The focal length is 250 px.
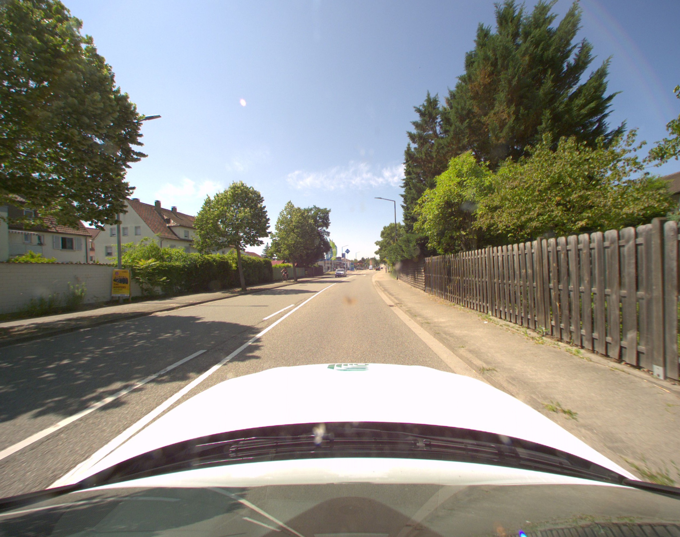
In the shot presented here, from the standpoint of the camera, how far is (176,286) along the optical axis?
15898 millimetres

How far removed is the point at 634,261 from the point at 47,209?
15.1 meters

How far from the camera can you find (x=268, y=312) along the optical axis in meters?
8.53

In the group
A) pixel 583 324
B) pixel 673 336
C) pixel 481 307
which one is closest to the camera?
pixel 673 336

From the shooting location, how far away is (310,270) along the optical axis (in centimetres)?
4750

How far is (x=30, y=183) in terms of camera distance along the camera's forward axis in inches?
262

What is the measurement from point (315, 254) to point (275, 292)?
28352 mm

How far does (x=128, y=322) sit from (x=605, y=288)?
1066cm

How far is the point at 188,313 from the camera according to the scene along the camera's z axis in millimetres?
8572

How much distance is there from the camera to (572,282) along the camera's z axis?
4.29 metres

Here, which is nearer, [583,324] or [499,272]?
[583,324]

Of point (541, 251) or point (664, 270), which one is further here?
point (541, 251)

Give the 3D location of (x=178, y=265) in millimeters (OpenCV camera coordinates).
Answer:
(-10369, -72, 15891)

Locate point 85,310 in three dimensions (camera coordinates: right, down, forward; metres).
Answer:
(-9.33, 1.54, 9.16)

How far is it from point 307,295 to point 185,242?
3735 cm

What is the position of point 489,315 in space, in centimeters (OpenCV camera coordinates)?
(390, 129, 687)

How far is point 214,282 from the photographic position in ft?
61.0

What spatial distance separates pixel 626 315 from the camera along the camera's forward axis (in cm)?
342

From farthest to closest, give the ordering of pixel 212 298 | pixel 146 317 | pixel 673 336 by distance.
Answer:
pixel 212 298
pixel 146 317
pixel 673 336

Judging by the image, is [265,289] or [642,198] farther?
[265,289]

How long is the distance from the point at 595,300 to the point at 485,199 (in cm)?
427

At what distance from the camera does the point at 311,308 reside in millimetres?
9410

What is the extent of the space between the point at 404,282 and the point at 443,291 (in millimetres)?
12196
